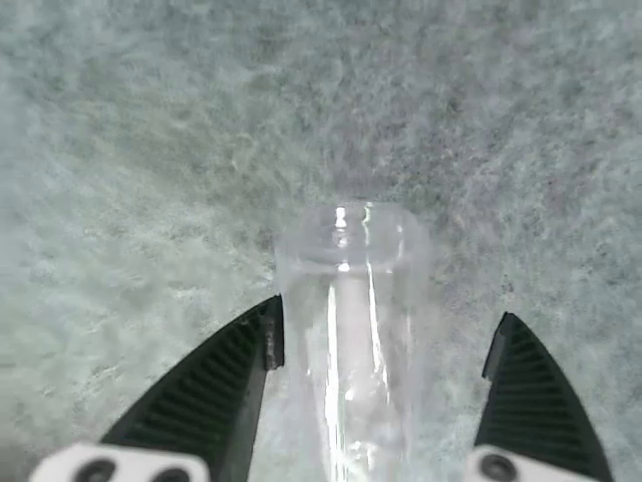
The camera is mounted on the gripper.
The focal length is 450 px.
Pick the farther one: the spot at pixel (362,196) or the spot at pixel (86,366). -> The spot at pixel (86,366).
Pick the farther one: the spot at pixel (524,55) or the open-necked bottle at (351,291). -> The open-necked bottle at (351,291).
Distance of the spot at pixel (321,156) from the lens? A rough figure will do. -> 147 mm.
